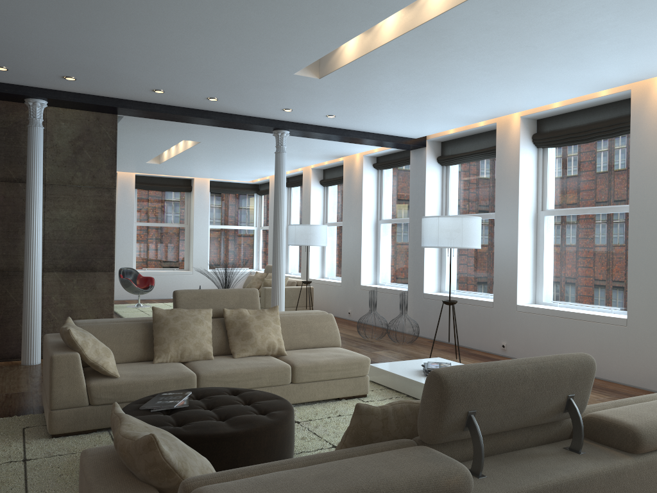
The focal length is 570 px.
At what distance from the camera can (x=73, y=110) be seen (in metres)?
6.67

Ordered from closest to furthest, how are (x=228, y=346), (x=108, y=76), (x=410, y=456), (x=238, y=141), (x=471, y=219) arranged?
(x=410, y=456) → (x=228, y=346) → (x=108, y=76) → (x=471, y=219) → (x=238, y=141)

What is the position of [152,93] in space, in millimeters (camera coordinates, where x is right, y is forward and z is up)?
(-1935, 6253, 1682)

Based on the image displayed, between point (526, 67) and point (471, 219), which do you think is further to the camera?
point (471, 219)

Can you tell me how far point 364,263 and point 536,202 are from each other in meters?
3.74

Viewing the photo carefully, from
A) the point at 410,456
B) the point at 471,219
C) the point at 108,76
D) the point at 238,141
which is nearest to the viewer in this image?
the point at 410,456

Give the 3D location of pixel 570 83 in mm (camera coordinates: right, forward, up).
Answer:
(2377, 5584, 1603)

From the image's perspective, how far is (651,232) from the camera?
5560mm

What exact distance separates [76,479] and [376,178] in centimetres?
794

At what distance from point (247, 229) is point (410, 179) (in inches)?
283

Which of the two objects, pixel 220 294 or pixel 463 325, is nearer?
pixel 220 294

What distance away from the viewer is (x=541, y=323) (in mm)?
6694

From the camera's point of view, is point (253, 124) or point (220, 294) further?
point (253, 124)

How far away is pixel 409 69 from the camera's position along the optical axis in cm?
526

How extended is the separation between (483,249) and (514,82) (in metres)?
2.95

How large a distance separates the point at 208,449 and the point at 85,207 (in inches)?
183

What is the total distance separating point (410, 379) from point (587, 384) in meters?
2.93

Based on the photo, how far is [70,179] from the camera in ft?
21.8

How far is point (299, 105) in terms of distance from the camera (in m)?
6.67

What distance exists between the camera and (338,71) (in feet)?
17.6

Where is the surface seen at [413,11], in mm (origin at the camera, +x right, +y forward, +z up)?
(640, 4285, 1771)

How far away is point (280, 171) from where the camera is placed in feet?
25.0

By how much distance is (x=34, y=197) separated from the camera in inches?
244
